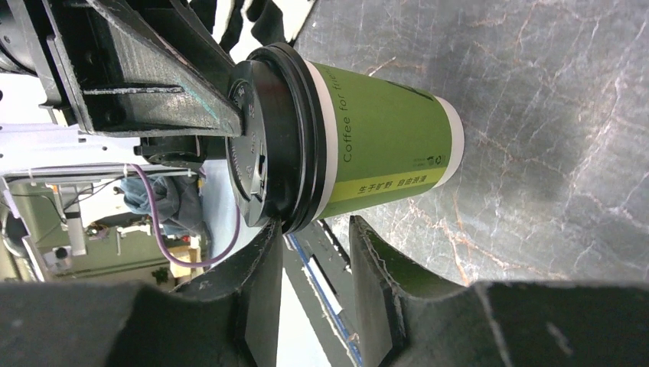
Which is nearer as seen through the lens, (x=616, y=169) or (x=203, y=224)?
(x=616, y=169)

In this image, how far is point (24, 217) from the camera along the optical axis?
0.663 m

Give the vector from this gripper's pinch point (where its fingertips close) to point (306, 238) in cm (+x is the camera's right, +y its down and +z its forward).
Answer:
(-1.7, 4.4, 22.4)

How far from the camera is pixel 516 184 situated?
16.5 cm

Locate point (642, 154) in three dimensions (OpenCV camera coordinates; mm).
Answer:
(120, -11, 124)

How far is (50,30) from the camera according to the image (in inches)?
6.12

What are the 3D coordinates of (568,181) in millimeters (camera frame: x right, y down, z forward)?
(109, -1, 145)

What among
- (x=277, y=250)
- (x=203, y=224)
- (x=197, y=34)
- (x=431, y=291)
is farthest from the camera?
(x=203, y=224)

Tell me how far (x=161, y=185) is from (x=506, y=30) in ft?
2.740

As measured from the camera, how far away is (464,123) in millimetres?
188

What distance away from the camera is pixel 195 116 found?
169 millimetres

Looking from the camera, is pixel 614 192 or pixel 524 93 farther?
pixel 524 93

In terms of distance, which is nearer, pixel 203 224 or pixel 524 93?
pixel 524 93

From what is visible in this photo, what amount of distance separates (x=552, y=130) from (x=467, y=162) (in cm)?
4.6

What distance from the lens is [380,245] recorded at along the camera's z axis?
10.4 centimetres

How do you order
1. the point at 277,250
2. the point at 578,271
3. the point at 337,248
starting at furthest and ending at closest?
1. the point at 337,248
2. the point at 578,271
3. the point at 277,250

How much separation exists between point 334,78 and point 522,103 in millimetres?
93

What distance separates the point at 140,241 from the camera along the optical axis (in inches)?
199.48

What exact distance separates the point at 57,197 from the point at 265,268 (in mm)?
887

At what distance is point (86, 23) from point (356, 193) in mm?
151

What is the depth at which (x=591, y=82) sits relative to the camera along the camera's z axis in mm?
135

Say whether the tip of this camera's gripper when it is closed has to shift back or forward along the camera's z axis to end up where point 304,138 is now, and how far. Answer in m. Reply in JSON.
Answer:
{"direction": "back", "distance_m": 0.024}

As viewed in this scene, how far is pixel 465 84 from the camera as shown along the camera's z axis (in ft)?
0.609

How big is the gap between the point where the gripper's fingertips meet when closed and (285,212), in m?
0.021

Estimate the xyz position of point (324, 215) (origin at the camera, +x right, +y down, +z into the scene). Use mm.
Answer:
(1, 14, 147)

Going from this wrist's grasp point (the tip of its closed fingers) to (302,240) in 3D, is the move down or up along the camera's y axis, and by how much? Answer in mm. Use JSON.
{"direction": "down", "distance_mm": 48}

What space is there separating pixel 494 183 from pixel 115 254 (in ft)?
18.995
